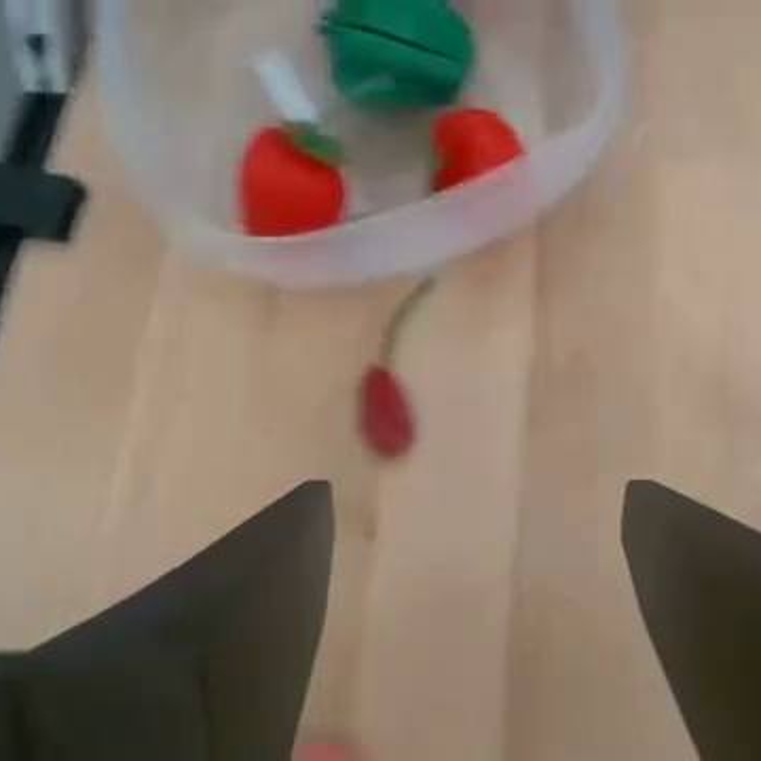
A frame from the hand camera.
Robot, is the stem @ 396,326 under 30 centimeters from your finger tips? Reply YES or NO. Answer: YES
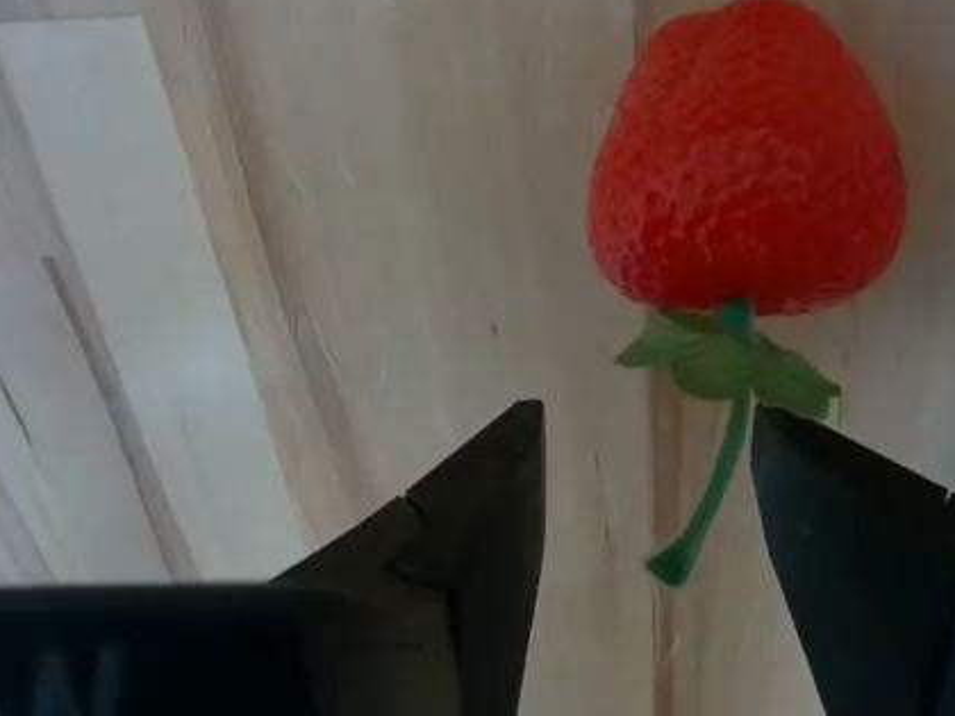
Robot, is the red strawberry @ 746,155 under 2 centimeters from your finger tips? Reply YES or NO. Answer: NO
